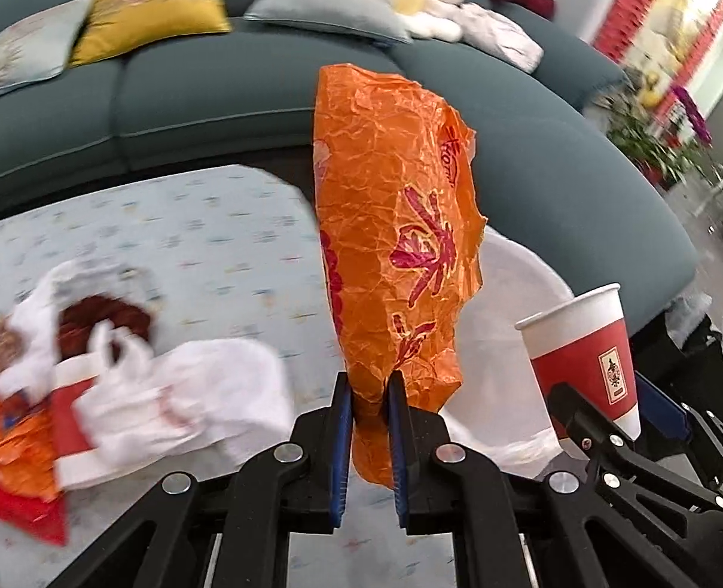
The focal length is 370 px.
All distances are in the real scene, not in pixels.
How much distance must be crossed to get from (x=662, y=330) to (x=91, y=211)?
1132mm

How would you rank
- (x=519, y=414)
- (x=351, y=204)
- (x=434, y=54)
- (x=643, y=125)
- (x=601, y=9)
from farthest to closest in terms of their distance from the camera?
(x=643, y=125) → (x=601, y=9) → (x=434, y=54) → (x=519, y=414) → (x=351, y=204)

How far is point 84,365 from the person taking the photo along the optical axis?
201 millimetres

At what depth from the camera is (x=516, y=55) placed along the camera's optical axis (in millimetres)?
1074

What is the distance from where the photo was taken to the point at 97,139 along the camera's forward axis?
572mm

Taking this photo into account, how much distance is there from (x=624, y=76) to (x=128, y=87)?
5.474 ft

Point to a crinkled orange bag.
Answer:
(392, 233)

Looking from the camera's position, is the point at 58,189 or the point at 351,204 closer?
the point at 351,204

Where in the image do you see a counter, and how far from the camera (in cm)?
[201,233], 33.7 cm

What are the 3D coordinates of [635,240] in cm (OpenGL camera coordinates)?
(57.2, 11.0, -61.0)

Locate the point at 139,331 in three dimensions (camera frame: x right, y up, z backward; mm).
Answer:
(-170, -29, -244)

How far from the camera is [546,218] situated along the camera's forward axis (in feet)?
1.891

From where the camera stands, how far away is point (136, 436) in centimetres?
18.4

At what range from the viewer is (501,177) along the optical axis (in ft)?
2.073

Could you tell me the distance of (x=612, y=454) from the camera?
109 mm

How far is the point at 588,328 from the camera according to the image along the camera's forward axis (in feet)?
0.505

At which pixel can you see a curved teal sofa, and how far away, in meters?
(225,90), 0.650 meters

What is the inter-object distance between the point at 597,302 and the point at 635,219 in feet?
2.368

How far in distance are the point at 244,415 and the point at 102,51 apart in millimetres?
930
